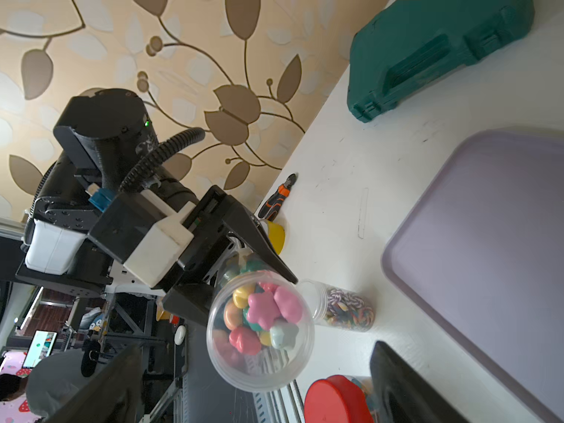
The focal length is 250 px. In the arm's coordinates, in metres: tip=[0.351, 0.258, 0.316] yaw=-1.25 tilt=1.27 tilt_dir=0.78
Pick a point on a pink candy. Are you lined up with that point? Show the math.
Pink candy: pixel (286, 299)
Going straight down, the gripper lands at: (507, 376)
Offset right in the picture: about -0.025 m
Offset up in the picture: about 0.033 m
Picture right, in the arm's axes = (cos(yaw), sin(yaw)) = (cos(-1.25), sin(-1.25)) = (0.315, -0.949)
Picture up, in the arm's axes = (-sin(yaw), cos(yaw)) = (0.949, 0.315)
Move = offset right * picture right + offset up * picture up = -0.025 * (0.315, -0.949) + 0.033 * (0.949, 0.315) = (0.023, 0.034) m
Target = tip + move = (0.351, 0.258) + (0.023, 0.034) = (0.374, 0.292) m
Distance to move = sqrt(0.023^2 + 0.034^2) = 0.041 m
Lined up (within 0.02 m)? 0.041 >= 0.02, so no
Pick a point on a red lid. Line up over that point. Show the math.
Red lid: pixel (338, 417)
Going straight down, the gripper lands at: (507, 376)
Offset right in the picture: about -0.112 m
Offset up in the picture: about -0.031 m
Picture right, in the arm's axes = (cos(yaw), sin(yaw)) = (cos(-1.25), sin(-1.25)) = (0.315, -0.949)
Picture up, in the arm's axes = (-sin(yaw), cos(yaw)) = (0.949, 0.315)
Move = offset right * picture right + offset up * picture up = -0.112 * (0.315, -0.949) + (-0.031) * (0.949, 0.315) = (-0.065, 0.097) m
Target = tip + move = (0.351, 0.258) + (-0.065, 0.097) = (0.286, 0.355) m
Distance to move = sqrt((-0.065)^2 + 0.097^2) = 0.117 m
Lined up before moving (within 0.02 m)? 0.117 >= 0.02, so no
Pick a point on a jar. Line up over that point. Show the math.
Jar: pixel (341, 309)
Going straight down, the gripper lands at: (507, 376)
Offset right in the picture: about -0.129 m
Offset up in the picture: about 0.075 m
Picture right, in the arm's axes = (cos(yaw), sin(yaw)) = (cos(-1.25), sin(-1.25)) = (0.315, -0.949)
Picture up, in the arm's axes = (-sin(yaw), cos(yaw)) = (0.949, 0.315)
Move = offset right * picture right + offset up * picture up = -0.129 * (0.315, -0.949) + 0.075 * (0.949, 0.315) = (0.031, 0.146) m
Target = tip + move = (0.351, 0.258) + (0.031, 0.146) = (0.382, 0.404) m
Distance to move = sqrt(0.031^2 + 0.146^2) = 0.149 m
Lined up before moving (within 0.02 m)? 0.149 >= 0.02, so no
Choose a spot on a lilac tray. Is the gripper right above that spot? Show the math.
Lilac tray: pixel (491, 255)
Going straight down, the gripper lands at: (507, 376)
Offset right in the picture: about 0.032 m, after correcting for the viewing angle (in raw pixels, the point is left of the landing spot)
Offset up in the picture: about 0.109 m
Picture right, in the arm's axes = (cos(yaw), sin(yaw)) = (cos(-1.25), sin(-1.25)) = (0.315, -0.949)
Picture up, in the arm's axes = (-sin(yaw), cos(yaw)) = (0.949, 0.315)
Move = offset right * picture right + offset up * picture up = 0.032 * (0.315, -0.949) + 0.109 * (0.949, 0.315) = (0.114, 0.004) m
Target = tip + move = (0.351, 0.258) + (0.114, 0.004) = (0.465, 0.262) m
Distance to move = sqrt(0.114^2 + 0.004^2) = 0.114 m
Lined up (within 0.02 m)? 0.114 >= 0.02, so no
